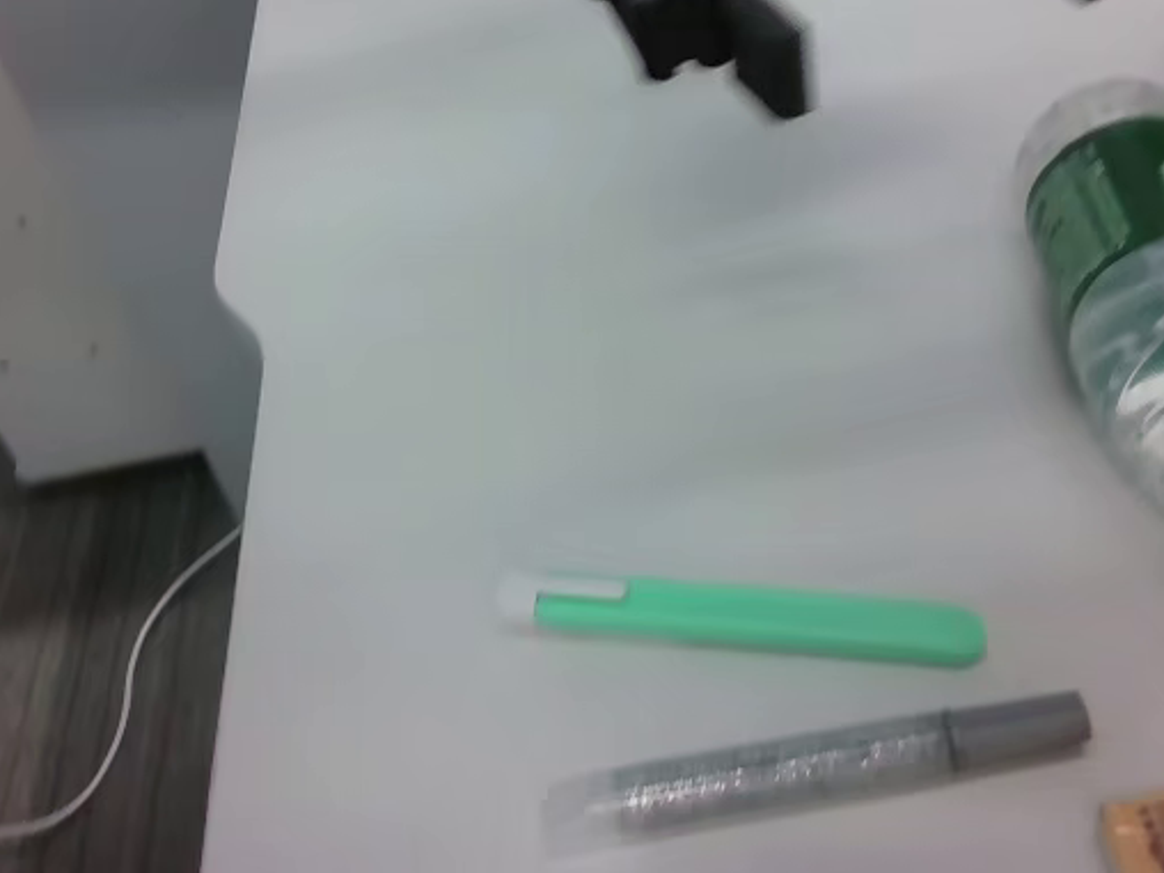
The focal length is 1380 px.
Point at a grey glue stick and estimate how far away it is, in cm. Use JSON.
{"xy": [823, 768], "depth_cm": 32.8}
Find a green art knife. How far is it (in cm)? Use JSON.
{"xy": [754, 622], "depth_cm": 36.3}
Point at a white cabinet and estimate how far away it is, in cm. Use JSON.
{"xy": [24, 230], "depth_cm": 137.7}
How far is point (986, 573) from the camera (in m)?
0.37
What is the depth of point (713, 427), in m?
0.43
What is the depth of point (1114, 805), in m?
0.31
